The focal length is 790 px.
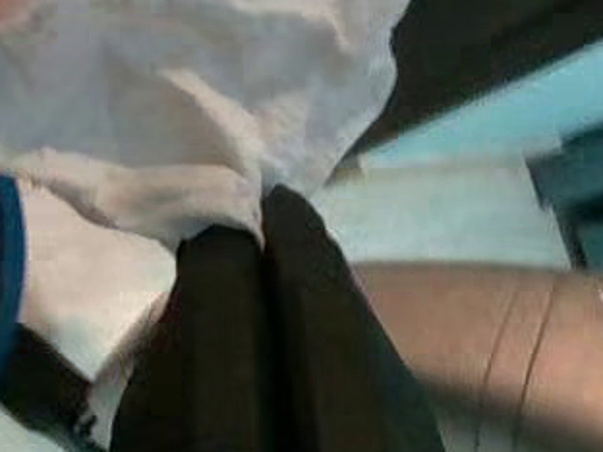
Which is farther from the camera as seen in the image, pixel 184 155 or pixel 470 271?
pixel 470 271

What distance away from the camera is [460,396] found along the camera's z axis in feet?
0.93

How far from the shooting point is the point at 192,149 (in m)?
0.11

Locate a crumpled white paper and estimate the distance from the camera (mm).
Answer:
(182, 87), 107 mm

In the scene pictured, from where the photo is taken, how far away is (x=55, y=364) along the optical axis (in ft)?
2.08

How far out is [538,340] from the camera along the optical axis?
0.28 m

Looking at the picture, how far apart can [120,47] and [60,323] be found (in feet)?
2.10

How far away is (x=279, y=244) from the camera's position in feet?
0.28

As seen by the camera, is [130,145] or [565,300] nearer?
[130,145]

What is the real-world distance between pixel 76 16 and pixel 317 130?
0.142 ft

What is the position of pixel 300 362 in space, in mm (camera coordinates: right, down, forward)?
(0, 12, 72)

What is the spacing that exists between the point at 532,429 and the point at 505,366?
0.02 meters

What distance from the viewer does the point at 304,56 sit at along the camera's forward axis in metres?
0.12

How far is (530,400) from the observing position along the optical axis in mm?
272

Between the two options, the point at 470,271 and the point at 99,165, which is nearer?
the point at 99,165

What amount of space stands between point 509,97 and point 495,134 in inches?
7.79

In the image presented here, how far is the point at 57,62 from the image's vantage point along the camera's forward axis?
11.3 cm

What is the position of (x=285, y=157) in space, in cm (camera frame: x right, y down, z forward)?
(-0.3, -1.0, 11.9)
